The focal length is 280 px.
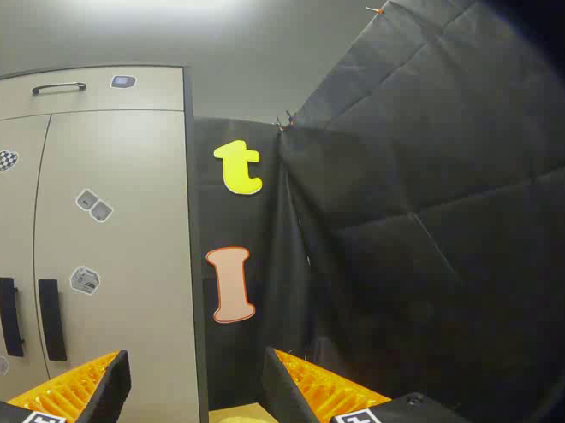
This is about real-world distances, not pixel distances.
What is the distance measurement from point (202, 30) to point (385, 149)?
124.8cm

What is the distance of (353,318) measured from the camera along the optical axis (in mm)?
667

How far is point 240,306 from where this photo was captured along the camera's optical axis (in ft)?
2.892

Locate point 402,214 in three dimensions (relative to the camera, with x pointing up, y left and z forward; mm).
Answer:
(0, -252, 534)

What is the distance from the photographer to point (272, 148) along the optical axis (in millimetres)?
1088

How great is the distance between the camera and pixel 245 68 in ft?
3.804

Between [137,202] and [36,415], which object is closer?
[36,415]

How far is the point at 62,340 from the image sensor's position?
0.779 feet

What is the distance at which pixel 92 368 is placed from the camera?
0.290 feet

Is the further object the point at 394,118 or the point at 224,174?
the point at 224,174

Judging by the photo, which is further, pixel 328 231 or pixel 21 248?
pixel 328 231

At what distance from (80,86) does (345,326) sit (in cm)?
88.2

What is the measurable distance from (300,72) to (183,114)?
41.66 inches

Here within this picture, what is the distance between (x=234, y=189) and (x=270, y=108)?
47.9cm

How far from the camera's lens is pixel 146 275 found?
337 mm

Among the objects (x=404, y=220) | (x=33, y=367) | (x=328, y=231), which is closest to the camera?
(x=33, y=367)

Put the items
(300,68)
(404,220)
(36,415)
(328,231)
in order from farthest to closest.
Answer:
1. (300,68)
2. (328,231)
3. (404,220)
4. (36,415)

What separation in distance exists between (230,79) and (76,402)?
1306mm

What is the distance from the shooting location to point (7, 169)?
0.267 metres

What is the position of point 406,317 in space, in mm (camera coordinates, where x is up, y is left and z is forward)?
(-234, -281, 508)

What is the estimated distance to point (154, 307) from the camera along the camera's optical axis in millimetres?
330

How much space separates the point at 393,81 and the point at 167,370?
0.768m

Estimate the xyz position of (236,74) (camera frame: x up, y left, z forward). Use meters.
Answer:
(0.723, 0.158, 1.132)
